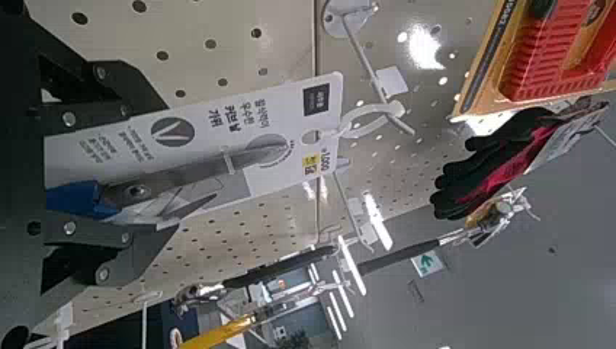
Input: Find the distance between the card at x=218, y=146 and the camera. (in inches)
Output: ~5.5 inches
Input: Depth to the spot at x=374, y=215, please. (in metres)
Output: ~0.511 metres
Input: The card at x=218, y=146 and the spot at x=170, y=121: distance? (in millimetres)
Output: ~27 millimetres
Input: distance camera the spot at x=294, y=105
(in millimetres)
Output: ~137 millimetres
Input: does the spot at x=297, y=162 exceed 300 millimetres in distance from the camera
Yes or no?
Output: No
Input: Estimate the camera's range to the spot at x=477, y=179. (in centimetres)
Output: ~31.3 centimetres
